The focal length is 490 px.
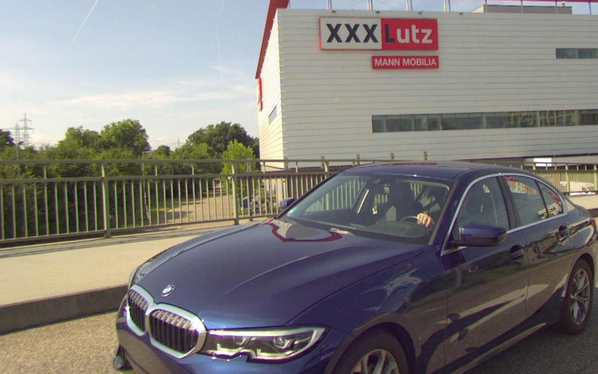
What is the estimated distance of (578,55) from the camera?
78.9m

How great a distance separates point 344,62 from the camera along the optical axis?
69.3 meters

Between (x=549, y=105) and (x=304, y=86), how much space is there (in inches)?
1535

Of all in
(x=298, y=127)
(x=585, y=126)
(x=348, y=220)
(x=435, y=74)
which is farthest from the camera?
(x=585, y=126)

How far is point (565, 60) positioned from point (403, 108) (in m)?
28.4

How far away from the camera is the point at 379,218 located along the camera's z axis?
16.4ft

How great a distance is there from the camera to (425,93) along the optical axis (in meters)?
72.6

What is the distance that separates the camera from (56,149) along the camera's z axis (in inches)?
1908

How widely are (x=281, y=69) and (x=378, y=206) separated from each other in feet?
211

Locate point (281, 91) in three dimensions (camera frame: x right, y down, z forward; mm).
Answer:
(-2371, -12610, 67339)

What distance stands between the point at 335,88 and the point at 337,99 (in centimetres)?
152

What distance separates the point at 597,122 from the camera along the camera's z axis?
7962 cm

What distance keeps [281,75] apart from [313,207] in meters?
64.7

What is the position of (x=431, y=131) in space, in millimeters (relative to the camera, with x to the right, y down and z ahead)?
(19469, -7884, 73048)

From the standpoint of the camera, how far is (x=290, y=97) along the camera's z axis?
6769 centimetres

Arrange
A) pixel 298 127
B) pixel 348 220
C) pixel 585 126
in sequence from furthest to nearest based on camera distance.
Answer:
pixel 585 126
pixel 298 127
pixel 348 220

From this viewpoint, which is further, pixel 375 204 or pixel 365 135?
pixel 365 135

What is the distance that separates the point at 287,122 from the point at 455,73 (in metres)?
26.7

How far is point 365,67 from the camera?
7017 centimetres

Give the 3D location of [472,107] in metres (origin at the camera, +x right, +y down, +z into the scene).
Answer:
(25.90, -11.40, 74.48)

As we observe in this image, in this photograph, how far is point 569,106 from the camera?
7851 cm

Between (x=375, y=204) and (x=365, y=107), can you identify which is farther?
(x=365, y=107)
